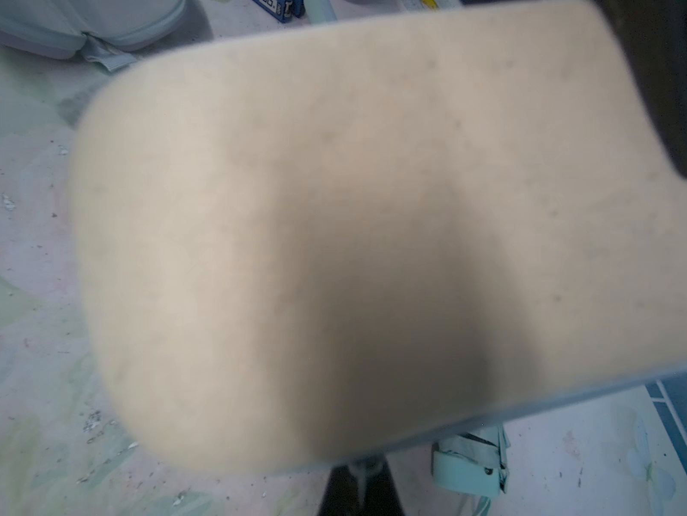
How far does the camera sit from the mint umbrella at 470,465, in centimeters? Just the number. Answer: 23.4
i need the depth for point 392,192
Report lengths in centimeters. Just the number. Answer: 5.7
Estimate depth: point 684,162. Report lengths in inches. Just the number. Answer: 2.4
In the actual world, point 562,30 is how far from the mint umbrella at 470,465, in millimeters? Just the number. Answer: 276
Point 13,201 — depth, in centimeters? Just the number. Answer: 19.4
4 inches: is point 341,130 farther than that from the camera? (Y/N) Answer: N.
